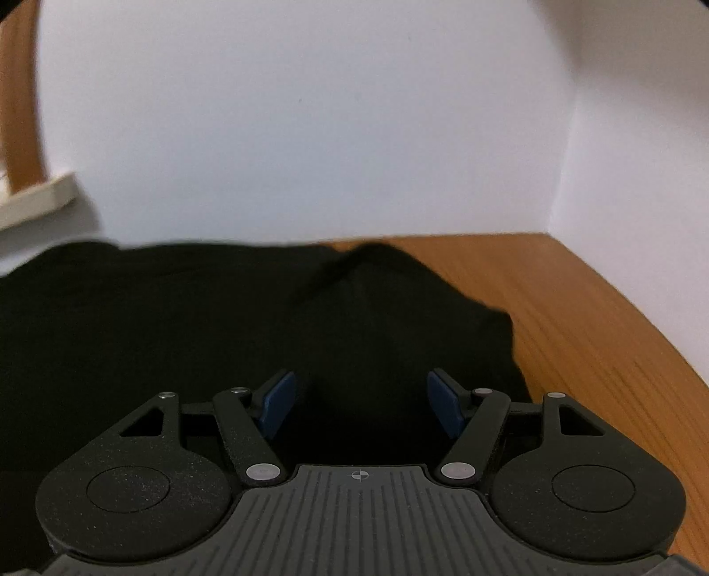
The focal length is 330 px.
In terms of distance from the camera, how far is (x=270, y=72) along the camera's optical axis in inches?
10.54

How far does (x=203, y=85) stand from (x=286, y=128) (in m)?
0.10

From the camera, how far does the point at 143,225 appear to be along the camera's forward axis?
1.036ft

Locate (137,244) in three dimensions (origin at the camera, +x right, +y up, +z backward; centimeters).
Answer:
(-26.7, 7.0, -32.5)

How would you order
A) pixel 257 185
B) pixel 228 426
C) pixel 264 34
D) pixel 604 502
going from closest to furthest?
pixel 604 502 → pixel 228 426 → pixel 264 34 → pixel 257 185

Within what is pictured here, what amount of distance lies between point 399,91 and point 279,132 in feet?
0.46

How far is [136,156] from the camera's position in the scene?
0.888ft

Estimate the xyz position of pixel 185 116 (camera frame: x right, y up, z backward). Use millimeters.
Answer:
(-182, 193, -267)

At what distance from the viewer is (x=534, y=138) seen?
368 millimetres

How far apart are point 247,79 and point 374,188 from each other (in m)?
0.19

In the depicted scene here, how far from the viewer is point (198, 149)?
0.29 meters

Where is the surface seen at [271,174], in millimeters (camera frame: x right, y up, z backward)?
(-98, 139, -332)

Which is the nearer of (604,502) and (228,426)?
(604,502)

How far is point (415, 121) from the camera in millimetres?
337

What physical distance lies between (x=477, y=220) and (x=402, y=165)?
141 mm

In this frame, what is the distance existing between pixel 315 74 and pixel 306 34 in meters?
0.05

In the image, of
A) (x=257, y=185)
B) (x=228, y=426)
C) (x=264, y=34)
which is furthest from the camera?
(x=257, y=185)

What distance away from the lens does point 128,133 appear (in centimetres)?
25.3

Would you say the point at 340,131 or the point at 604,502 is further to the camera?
the point at 340,131

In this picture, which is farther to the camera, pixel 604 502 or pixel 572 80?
pixel 572 80

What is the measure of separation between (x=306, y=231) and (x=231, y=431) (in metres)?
0.33

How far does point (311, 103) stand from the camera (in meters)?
0.30

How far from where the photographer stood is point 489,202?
0.42m
